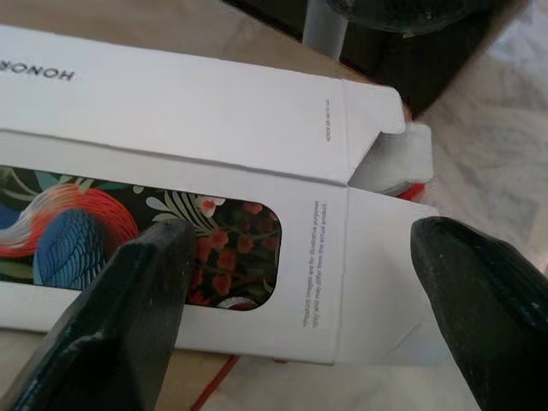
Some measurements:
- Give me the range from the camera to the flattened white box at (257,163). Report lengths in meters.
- ~0.115 meters
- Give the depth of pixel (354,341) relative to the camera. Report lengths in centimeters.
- ~10.2 centimeters
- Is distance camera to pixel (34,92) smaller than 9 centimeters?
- no
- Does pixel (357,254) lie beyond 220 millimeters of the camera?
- no
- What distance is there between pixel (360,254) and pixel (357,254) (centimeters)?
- ~0.1 centimeters
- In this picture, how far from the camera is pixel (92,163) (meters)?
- ~0.109 meters
